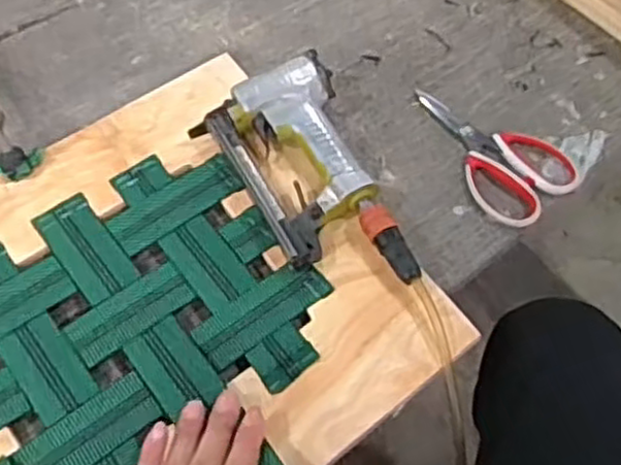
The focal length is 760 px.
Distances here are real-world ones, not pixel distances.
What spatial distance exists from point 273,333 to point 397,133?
0.797 ft

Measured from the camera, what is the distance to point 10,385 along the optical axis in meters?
0.636

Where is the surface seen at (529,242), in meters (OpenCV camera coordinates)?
(0.383, 0.019, 1.284)

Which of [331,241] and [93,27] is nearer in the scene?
[331,241]

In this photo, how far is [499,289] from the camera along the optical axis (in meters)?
1.211

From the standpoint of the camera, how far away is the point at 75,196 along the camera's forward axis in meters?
0.723

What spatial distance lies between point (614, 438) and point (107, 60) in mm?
621

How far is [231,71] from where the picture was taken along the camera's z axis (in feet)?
2.581

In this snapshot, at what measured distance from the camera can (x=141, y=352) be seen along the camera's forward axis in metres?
0.642

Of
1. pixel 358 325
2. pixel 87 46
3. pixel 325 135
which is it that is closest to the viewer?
pixel 358 325

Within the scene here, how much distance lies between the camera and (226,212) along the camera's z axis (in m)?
0.707

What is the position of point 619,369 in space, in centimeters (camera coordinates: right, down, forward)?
(26.8, 12.0, 63.2)

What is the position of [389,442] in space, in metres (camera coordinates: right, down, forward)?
(0.119, 0.308, 1.129)

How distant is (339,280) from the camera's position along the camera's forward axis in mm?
657

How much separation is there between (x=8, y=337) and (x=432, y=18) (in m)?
0.522

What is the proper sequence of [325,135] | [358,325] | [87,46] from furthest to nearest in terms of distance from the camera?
[87,46], [325,135], [358,325]

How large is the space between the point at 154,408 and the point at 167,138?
0.263m

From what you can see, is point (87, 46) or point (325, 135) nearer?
point (325, 135)

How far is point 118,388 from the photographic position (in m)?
0.630

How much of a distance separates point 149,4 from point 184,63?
101mm

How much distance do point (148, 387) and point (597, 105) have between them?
0.501 meters

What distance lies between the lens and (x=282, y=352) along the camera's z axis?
0.625m
